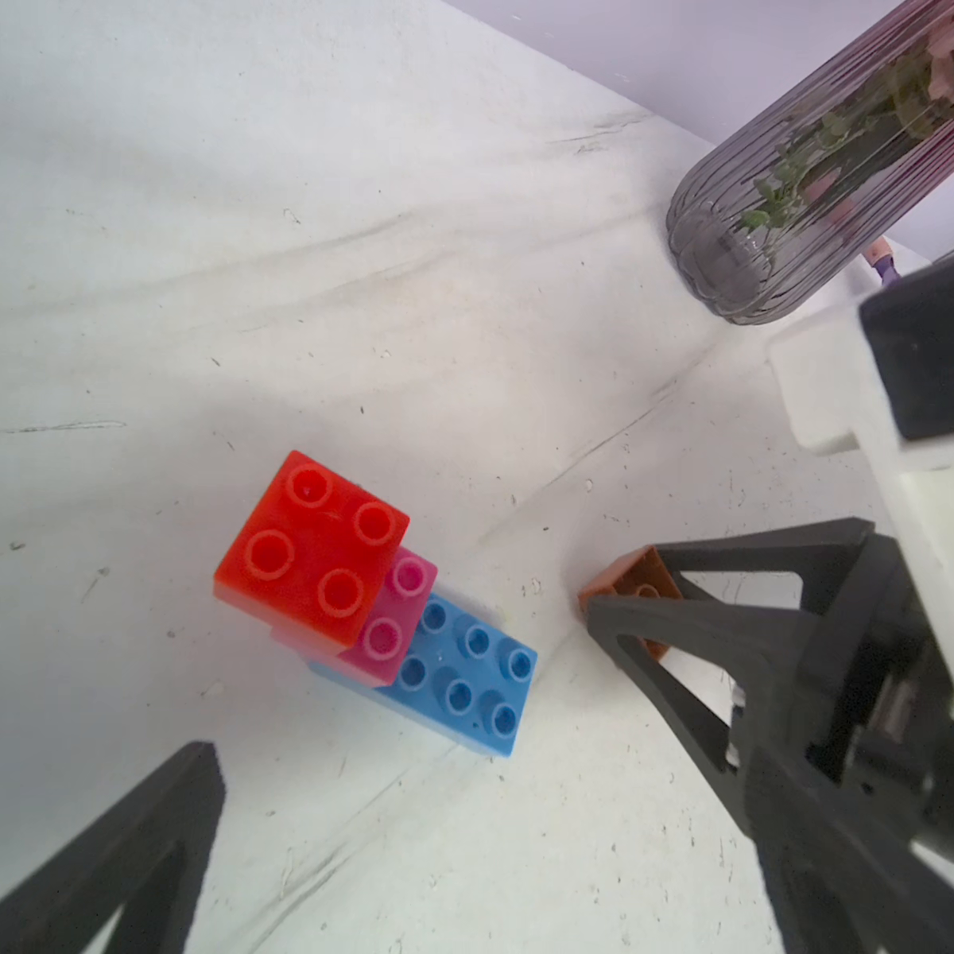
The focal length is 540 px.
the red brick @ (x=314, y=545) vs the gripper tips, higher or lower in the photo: Higher
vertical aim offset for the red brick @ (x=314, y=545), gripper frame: Up by 21 mm
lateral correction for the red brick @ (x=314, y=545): Left
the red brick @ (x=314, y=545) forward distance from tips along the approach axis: 36 mm
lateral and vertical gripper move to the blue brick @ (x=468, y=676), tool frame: Left by 7 mm, down by 40 mm
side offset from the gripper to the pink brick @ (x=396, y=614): Left by 24 mm
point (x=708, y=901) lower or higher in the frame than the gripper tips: Lower
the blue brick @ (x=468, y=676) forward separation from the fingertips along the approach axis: 58 mm
